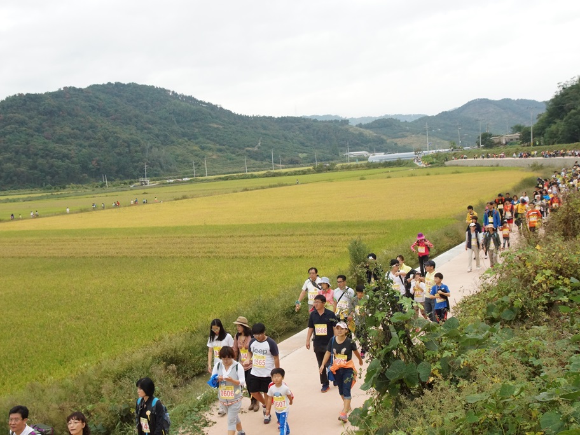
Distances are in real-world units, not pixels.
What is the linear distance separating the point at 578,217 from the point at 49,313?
51.2 feet

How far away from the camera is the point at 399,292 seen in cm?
581

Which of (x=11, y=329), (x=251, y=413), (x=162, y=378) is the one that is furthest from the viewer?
(x=11, y=329)

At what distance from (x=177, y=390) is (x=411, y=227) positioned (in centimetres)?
2065

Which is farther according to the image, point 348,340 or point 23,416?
point 348,340

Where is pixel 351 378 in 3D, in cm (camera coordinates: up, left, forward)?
(-219, -84, 722)

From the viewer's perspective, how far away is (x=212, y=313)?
1426cm

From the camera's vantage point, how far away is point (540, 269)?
9.03m

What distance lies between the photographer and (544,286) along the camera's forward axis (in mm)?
8634

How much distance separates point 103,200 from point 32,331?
2576 inches

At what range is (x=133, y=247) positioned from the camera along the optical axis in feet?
101

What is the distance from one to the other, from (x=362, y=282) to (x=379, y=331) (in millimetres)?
6745

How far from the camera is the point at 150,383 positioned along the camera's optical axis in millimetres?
6149

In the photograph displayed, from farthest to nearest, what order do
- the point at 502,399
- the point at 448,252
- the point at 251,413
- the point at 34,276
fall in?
the point at 34,276 > the point at 448,252 > the point at 251,413 > the point at 502,399

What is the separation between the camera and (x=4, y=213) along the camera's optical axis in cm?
6616

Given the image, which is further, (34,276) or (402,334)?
(34,276)

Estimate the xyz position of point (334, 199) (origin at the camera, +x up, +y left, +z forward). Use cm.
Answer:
(175, -427, 5123)

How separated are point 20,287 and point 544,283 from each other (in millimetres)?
20080

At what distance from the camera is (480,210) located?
2910 cm

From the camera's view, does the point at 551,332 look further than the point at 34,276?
No

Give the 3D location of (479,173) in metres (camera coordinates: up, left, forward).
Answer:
(5.55, -23.83, 66.67)

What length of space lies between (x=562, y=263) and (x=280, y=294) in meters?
7.56

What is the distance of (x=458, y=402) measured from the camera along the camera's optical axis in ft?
16.2
